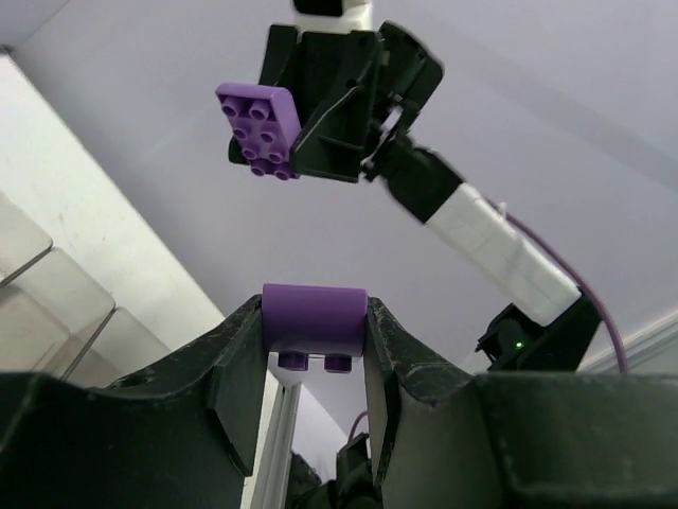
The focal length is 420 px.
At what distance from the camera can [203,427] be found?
7.1 cm

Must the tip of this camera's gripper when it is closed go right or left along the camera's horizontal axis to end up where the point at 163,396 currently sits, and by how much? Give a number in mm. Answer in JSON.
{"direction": "left", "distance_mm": 18}

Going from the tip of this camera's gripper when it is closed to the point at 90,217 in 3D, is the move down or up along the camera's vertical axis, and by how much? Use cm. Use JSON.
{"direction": "up", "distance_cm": 7.2}

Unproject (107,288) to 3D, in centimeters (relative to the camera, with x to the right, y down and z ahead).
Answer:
(-27.4, 3.7, 50.6)

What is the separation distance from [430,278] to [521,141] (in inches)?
10.88

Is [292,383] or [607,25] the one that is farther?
[292,383]

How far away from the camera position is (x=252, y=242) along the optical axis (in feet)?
2.446

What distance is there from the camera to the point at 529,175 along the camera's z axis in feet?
2.257

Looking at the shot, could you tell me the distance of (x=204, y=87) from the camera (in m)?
0.676

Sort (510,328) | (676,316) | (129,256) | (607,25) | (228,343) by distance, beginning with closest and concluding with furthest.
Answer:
(228,343)
(510,328)
(129,256)
(607,25)
(676,316)

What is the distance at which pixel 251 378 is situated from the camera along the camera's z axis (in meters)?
0.110

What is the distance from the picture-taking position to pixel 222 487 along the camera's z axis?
0.274ft

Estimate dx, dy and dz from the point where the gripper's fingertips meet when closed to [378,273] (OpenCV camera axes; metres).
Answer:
(0.092, 0.010, 0.613)

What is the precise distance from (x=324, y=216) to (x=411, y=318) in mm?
254

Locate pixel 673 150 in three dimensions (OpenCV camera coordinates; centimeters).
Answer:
(56.3, -17.9, 67.7)

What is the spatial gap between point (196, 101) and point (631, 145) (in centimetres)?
72.0

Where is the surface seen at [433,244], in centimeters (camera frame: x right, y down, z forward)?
(18.4, -2.5, 74.3)

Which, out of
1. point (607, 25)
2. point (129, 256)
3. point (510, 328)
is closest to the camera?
point (510, 328)

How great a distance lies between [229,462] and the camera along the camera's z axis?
0.089 m

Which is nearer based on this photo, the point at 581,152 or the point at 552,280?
the point at 552,280

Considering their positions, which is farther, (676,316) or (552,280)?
(676,316)

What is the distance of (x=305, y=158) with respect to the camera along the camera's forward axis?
0.242m

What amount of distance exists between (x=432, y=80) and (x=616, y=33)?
47.5 centimetres

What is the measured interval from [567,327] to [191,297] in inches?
20.72

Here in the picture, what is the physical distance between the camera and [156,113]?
685 mm

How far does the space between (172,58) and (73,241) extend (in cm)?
34.6

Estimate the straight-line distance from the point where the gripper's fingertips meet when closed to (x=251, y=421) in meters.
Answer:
0.049
